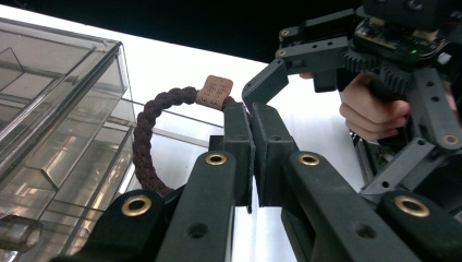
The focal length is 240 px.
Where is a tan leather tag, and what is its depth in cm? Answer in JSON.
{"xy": [216, 91], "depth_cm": 13.3}
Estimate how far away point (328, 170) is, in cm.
6.7
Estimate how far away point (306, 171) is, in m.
0.067
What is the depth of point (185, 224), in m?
0.050
